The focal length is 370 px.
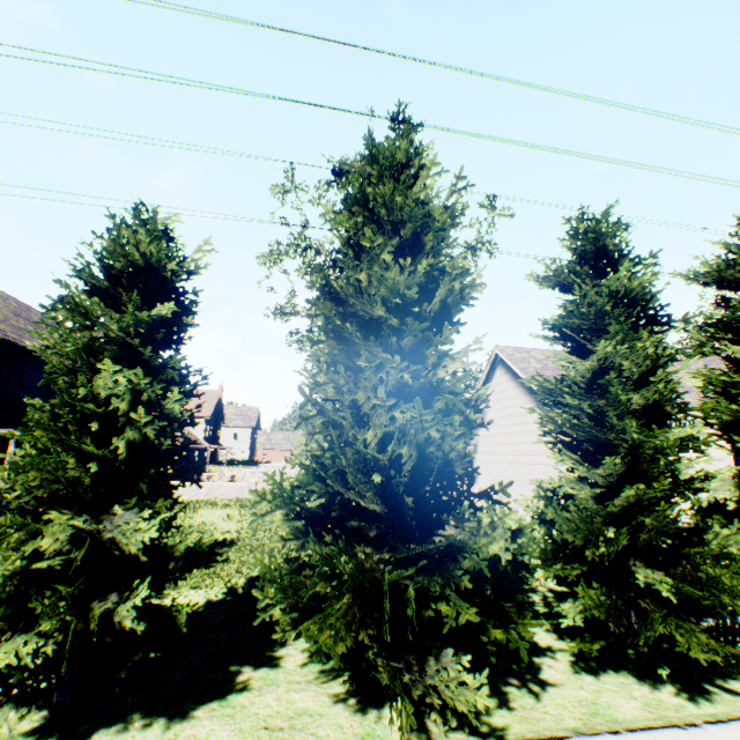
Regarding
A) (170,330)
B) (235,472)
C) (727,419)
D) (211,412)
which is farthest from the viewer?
(211,412)

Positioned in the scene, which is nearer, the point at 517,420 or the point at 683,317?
the point at 683,317

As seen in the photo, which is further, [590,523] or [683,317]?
[683,317]

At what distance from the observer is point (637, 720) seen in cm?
614

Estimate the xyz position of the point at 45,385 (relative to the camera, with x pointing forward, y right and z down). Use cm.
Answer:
(1838, -1611, 78)

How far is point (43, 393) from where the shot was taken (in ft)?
59.9

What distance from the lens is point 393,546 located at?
702 cm

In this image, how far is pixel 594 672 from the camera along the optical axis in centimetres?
770

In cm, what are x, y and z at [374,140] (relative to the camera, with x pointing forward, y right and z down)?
(825, 9, -512)

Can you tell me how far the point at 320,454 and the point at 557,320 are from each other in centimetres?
674

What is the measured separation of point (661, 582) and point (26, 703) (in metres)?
10.6

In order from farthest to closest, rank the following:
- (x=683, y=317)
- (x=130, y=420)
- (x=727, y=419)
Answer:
1. (x=727, y=419)
2. (x=683, y=317)
3. (x=130, y=420)

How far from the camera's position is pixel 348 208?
7.78m

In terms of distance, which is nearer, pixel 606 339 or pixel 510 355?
pixel 606 339

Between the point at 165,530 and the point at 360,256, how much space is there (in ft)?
22.7

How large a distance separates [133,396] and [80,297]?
6.95 feet

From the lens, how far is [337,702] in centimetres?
651

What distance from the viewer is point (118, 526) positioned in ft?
19.4

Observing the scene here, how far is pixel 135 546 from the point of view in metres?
5.74

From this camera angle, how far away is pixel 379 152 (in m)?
8.60

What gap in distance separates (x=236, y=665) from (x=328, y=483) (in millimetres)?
4466

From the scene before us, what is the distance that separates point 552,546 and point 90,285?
10.7 metres

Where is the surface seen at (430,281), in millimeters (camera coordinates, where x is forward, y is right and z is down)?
(7836, 1286, -1873)
